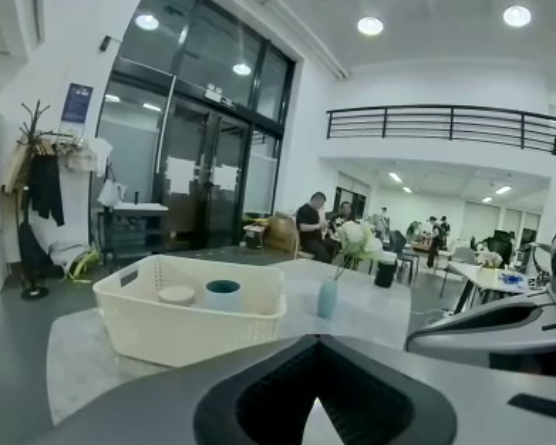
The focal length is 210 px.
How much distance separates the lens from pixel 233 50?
353.3 cm

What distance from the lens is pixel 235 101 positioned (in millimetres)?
3833

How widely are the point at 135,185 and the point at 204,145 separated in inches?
49.36

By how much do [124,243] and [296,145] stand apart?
3.712 m

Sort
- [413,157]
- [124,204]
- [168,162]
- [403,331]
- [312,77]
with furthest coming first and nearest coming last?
[312,77] > [413,157] > [168,162] > [124,204] > [403,331]

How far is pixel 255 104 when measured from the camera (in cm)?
407.6

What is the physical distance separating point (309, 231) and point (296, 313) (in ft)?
7.121

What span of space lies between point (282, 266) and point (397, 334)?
0.636m

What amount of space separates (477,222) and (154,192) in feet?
26.136

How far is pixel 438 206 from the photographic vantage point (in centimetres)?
518.1

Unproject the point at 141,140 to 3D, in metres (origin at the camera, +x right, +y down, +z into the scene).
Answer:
(-1.981, -1.176, 2.833)

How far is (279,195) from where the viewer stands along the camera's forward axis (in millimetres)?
4721

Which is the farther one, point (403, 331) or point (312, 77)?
point (312, 77)

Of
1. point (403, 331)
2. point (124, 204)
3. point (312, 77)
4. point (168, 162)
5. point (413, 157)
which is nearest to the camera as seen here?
point (403, 331)

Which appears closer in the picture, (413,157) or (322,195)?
(322,195)

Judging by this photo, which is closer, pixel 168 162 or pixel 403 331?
pixel 403 331

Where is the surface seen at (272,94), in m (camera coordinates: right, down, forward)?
(-0.193, -2.825, 4.425)

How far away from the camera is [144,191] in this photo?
2974 mm

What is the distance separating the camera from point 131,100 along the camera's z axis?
2.600m

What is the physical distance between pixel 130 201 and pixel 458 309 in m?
4.031

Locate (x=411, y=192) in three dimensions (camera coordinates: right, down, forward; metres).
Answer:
(3.991, -0.946, 5.692)

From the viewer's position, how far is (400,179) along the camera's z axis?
5.389m

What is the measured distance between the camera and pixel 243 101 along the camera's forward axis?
397.2cm
